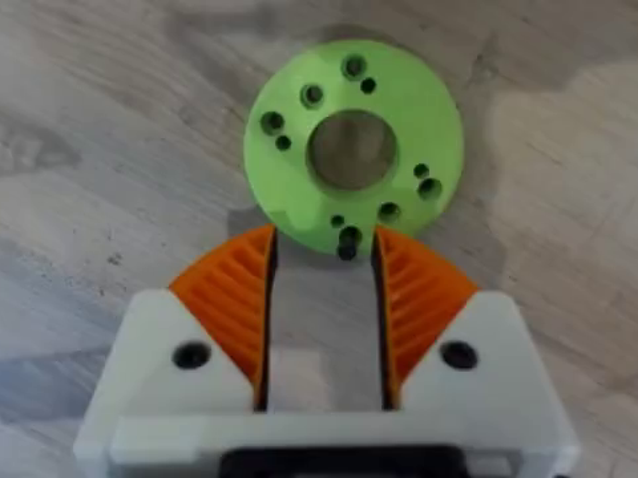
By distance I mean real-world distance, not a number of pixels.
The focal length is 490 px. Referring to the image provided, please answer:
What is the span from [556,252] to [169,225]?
184mm

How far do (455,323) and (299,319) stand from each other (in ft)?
0.41

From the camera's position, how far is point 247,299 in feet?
0.49

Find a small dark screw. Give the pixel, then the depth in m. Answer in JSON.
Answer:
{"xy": [346, 248], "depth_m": 0.207}

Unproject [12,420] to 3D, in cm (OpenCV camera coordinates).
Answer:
(-18.0, 10.7, 28.4)

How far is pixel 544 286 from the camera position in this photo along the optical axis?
0.23 metres

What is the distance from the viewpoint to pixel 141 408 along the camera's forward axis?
0.364 feet

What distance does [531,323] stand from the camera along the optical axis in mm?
240

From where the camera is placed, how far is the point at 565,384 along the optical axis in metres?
0.25

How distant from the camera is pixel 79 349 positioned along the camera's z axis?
0.864 ft

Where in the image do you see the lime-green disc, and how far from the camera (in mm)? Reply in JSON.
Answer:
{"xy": [352, 141], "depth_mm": 215}

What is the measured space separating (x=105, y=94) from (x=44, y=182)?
0.179 ft

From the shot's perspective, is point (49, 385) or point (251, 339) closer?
point (251, 339)

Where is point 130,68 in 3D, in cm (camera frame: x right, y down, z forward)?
(-8.2, -7.5, 21.1)

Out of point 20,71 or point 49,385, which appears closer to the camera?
point 20,71

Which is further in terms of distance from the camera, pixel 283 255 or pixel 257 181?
pixel 283 255

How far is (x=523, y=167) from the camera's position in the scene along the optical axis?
21.6 centimetres

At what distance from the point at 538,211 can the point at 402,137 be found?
0.254 feet

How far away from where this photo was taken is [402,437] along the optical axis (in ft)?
0.34
